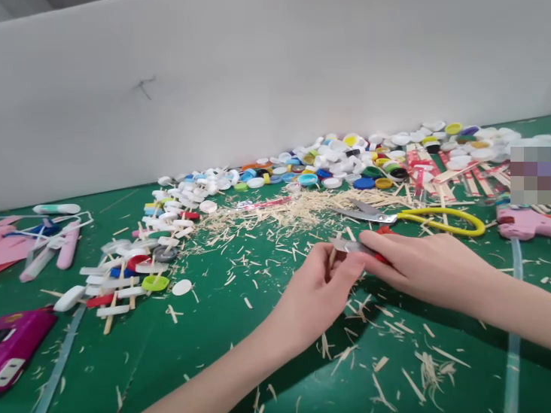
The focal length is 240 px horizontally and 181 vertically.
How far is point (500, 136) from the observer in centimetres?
43.7

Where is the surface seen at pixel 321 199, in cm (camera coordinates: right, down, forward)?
(8.6, -1.7, 43.0)

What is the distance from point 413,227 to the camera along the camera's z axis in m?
0.323

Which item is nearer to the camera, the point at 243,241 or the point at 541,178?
the point at 243,241

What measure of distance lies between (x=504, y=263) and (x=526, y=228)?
0.066 meters

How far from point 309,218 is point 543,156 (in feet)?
1.765

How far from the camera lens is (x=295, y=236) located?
1.202ft

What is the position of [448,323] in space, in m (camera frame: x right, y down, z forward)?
(0.168, 0.151, 0.213)

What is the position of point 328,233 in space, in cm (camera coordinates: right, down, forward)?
(8.3, 5.5, 35.7)

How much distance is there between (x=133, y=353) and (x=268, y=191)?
372 mm

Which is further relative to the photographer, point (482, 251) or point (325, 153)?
point (325, 153)

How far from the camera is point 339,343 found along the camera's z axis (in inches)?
8.76

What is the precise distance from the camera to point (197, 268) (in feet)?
1.179

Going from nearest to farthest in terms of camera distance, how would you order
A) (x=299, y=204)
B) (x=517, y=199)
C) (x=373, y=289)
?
(x=373, y=289) → (x=299, y=204) → (x=517, y=199)

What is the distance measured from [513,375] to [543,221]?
224 mm

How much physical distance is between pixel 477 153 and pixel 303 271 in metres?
0.459

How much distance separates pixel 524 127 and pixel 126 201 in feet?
3.195

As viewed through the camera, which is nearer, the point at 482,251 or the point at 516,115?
the point at 482,251

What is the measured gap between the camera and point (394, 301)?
0.242 meters

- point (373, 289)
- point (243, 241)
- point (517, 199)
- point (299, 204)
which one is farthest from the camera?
point (517, 199)

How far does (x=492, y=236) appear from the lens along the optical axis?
28.1cm

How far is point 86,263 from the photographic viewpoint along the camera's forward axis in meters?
0.441

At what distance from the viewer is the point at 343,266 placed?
19.4 cm
